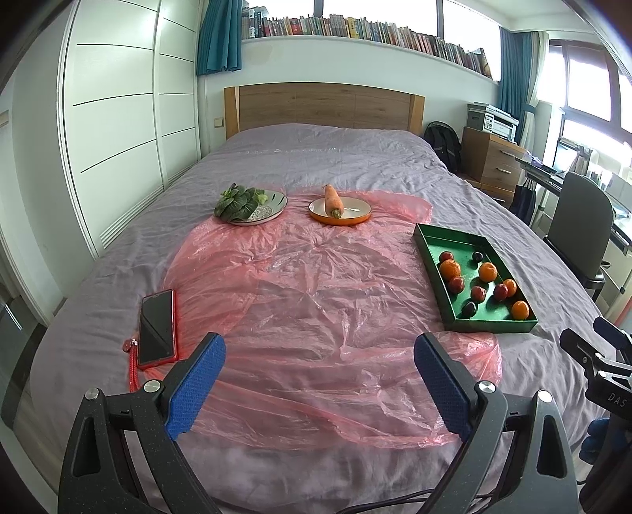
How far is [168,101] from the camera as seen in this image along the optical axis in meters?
1.062

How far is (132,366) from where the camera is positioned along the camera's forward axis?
0.263 m

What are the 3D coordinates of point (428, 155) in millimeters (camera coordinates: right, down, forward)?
(728, -721, 1339)

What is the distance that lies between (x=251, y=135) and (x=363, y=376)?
1573 mm

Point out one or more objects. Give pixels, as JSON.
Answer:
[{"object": "grey plate", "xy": [273, 206]}]

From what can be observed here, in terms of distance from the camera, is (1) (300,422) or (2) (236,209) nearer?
(1) (300,422)

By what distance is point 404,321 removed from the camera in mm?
351

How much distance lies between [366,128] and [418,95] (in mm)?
564

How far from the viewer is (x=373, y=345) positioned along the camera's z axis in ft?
1.046

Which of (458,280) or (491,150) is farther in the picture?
(491,150)

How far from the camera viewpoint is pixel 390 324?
1.143 feet

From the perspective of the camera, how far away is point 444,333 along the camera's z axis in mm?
326

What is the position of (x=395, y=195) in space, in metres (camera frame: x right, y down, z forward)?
(0.230, -0.206, 0.659)

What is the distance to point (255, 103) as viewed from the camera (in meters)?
1.500

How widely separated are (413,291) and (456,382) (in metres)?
0.351

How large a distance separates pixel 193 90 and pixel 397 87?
1613mm

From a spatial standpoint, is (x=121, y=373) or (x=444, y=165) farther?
(x=444, y=165)

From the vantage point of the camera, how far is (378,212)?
65.4 centimetres
